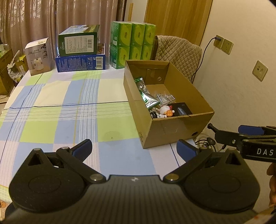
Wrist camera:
measured distance the blue box near (x=79, y=63) to the black card box near (x=181, y=108) ... 546mm
the open cardboard box near (x=172, y=130) or the white humidifier box near (x=38, y=56) farther away ... The white humidifier box
the blue box near (x=79, y=63) depth from viewpoint ... 609mm
the black card box near (x=181, y=108) camera distance ... 452mm
depth reading for the checked tablecloth near (x=68, y=107) ... 451mm
point (x=153, y=145) depth value ... 368mm
point (x=179, y=5) depth value ... 611mm
estimated depth of point (x=117, y=105) ... 493mm
